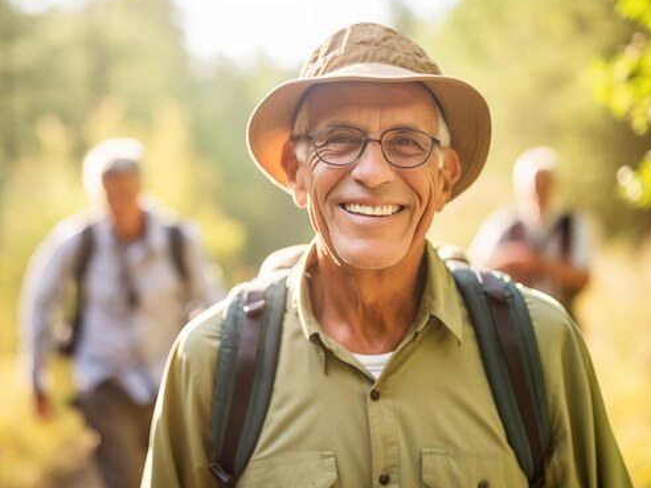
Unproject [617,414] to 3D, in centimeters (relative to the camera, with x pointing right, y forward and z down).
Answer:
(224, 594, 131)

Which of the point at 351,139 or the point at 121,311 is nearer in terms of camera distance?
the point at 351,139

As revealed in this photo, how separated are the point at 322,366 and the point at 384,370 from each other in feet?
0.58

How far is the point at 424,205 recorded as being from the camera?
218cm

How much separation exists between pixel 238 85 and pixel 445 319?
33.4 meters

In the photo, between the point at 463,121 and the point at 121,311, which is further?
the point at 121,311

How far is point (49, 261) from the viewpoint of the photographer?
469cm

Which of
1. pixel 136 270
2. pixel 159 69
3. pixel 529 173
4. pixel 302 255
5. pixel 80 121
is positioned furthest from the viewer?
pixel 159 69

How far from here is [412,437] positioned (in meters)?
2.04

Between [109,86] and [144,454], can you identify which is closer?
[144,454]

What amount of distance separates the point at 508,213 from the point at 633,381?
68.4 inches

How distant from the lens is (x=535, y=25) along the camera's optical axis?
49.3ft

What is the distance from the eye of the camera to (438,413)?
207 cm

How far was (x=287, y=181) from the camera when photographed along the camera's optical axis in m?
2.49

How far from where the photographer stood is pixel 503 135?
15293 millimetres

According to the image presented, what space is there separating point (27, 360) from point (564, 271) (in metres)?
3.62

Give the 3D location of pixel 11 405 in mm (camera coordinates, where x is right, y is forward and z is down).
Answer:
(-3285, 7954, 1688)

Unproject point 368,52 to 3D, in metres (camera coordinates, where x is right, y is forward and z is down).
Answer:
(0.12, 2.17, -0.54)

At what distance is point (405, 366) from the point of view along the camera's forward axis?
2120 mm

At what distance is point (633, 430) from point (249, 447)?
384 centimetres

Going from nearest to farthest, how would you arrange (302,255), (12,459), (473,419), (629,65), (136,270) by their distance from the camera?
(473,419) < (302,255) < (629,65) < (136,270) < (12,459)

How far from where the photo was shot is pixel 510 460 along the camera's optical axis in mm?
2039

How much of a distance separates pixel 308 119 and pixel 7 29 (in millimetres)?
18427
